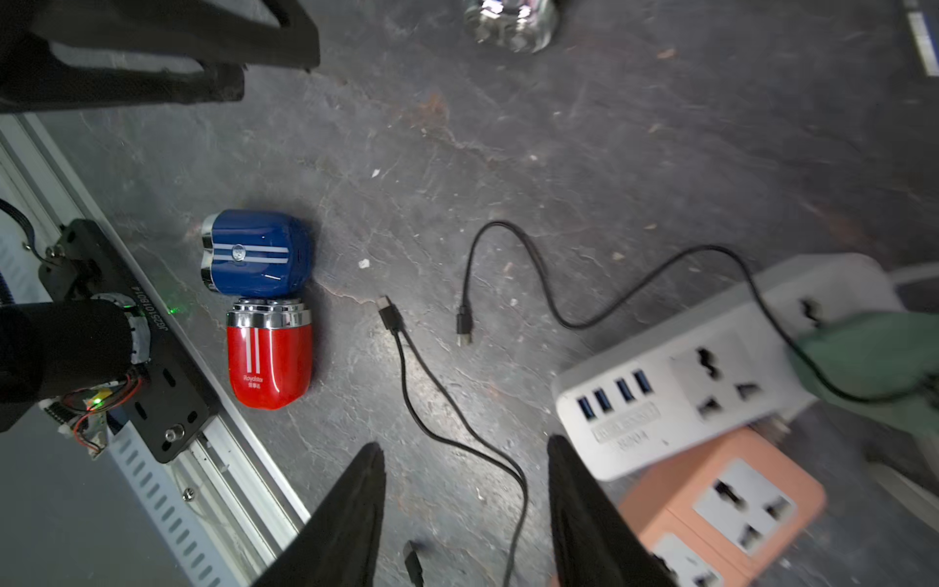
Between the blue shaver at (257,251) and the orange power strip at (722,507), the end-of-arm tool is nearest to the orange power strip.
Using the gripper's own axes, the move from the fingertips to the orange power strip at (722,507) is 12.9 cm to the right, 7.8 cm down and 3.8 cm forward.
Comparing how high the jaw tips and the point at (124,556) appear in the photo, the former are higher.
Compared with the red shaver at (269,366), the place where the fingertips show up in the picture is lower.
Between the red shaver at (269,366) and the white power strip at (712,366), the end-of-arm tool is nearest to the white power strip.
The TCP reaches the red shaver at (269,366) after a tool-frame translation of 12.6 cm to the left, 5.1 cm down and 10.4 cm forward.
